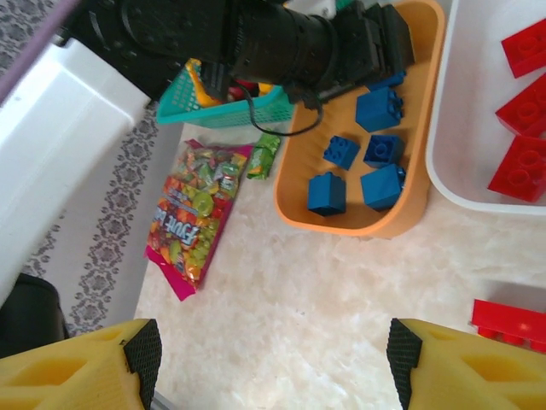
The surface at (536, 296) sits 247 mm from the camera.
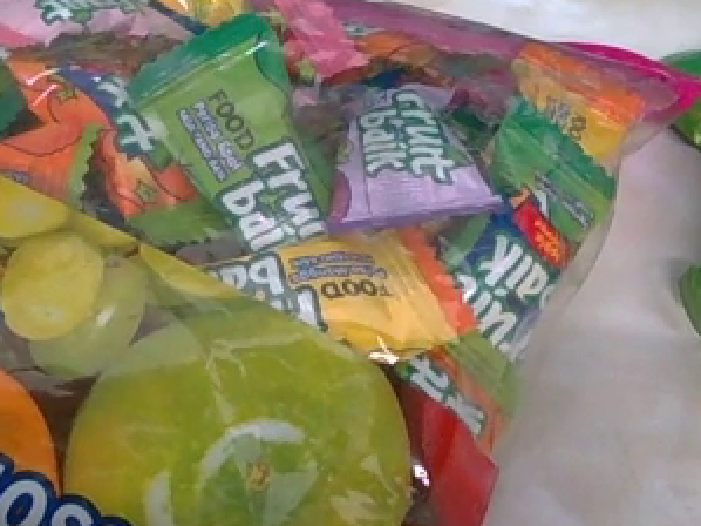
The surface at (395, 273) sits 134 mm from the camera.
